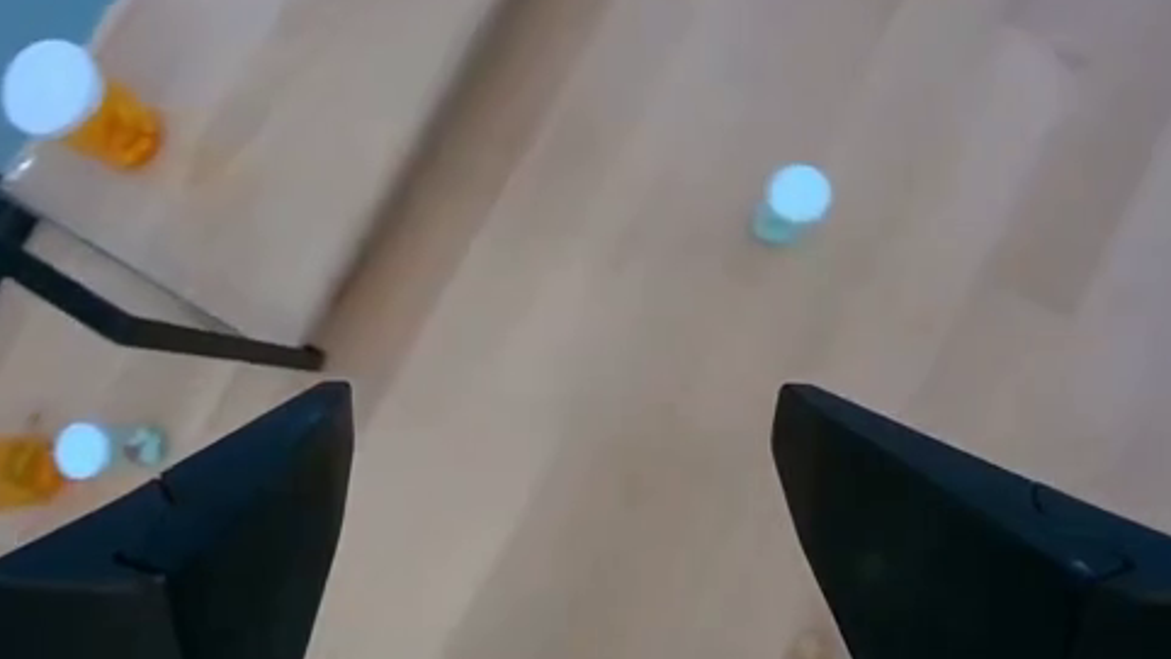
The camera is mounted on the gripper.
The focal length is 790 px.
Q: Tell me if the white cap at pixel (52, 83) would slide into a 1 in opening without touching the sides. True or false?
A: False
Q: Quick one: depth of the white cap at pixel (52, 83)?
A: The depth is 36.0 cm.
